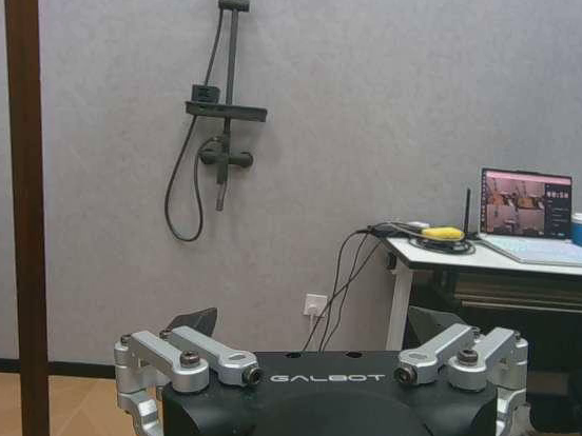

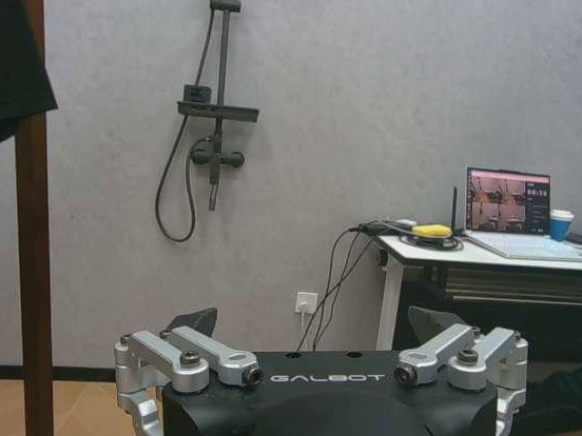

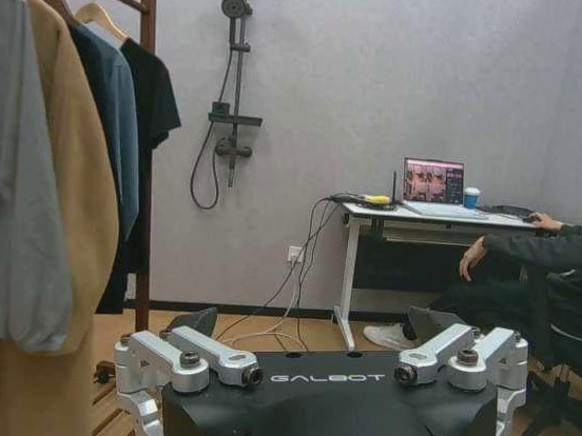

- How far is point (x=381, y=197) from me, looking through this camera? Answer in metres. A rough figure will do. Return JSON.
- {"result_m": 2.0}
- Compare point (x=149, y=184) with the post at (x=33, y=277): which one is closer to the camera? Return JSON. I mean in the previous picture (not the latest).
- {"result": "post at (x=33, y=277)"}
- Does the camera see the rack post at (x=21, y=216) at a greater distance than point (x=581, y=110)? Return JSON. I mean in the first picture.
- {"result": false}
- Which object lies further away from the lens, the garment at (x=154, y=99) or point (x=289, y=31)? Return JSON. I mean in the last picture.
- {"result": "point (x=289, y=31)"}
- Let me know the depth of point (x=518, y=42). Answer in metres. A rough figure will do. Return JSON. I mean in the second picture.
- {"result_m": 1.6}
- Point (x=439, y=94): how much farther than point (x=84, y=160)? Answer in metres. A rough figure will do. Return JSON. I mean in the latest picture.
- {"result_m": 1.5}
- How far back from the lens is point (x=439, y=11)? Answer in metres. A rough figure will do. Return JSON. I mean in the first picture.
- {"result_m": 1.5}
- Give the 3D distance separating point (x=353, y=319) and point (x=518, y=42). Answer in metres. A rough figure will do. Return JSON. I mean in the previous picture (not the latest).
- {"result_m": 1.3}
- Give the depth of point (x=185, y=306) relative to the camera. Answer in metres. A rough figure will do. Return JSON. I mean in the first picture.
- {"result_m": 1.7}
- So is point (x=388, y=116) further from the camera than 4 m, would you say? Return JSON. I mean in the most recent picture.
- {"result": false}
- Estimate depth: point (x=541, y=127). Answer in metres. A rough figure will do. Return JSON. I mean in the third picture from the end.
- {"result_m": 1.6}
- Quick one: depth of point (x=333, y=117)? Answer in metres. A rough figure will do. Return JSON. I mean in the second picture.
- {"result_m": 1.6}
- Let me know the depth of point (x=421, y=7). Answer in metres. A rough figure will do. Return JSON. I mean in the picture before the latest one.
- {"result_m": 1.5}
